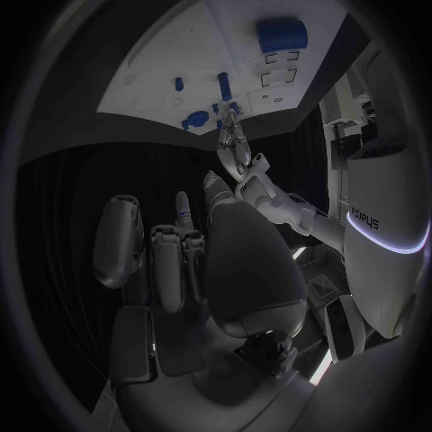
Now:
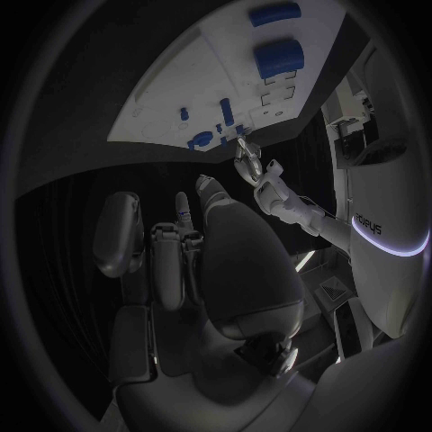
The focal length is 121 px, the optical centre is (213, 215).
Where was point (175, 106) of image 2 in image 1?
[169, 75]
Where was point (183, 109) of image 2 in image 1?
[178, 79]
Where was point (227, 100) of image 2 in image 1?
[225, 75]
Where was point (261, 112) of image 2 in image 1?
[260, 95]
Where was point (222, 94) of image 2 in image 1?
[221, 68]
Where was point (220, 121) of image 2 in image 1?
[217, 100]
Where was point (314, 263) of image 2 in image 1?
[304, 259]
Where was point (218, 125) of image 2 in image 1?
[214, 105]
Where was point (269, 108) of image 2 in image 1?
[269, 91]
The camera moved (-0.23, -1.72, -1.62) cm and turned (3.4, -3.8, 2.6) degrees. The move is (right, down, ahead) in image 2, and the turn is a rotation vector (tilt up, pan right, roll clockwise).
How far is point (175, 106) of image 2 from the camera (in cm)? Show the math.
In image 1: (169, 75)
Lens distortion: too large to triangulate
Estimated depth: about 15.5 cm
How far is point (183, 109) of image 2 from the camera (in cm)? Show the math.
In image 1: (178, 79)
Lens distortion: too large to triangulate
Estimated depth: about 16.5 cm
